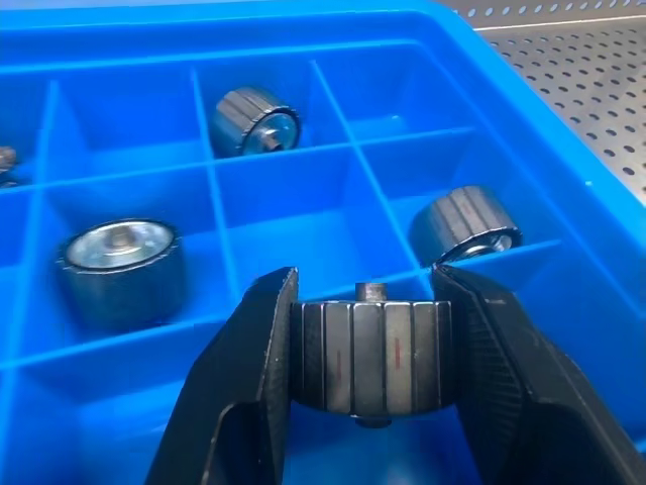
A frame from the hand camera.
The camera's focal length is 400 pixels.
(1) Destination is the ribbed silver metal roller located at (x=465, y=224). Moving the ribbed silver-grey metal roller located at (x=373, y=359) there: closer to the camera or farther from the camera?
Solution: Farther
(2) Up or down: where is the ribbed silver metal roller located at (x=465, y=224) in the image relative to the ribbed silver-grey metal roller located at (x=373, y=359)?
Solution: Up
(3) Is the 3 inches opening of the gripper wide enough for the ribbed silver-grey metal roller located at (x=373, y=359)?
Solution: Yes
